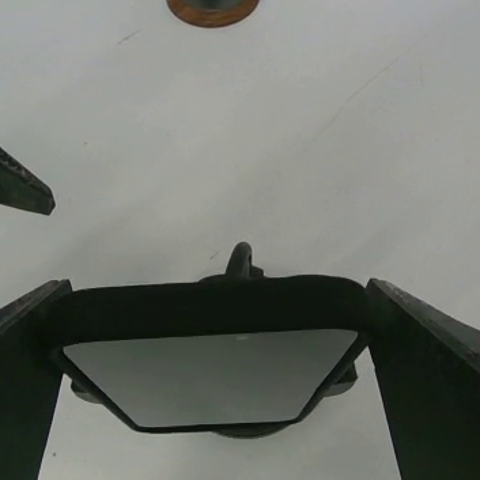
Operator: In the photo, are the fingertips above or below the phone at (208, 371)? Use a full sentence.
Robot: The fingertips appear above the phone at (208, 371) in the photo.
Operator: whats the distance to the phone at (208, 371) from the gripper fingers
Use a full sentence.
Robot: Right now, the phone at (208, 371) is 23 mm from the gripper tips.
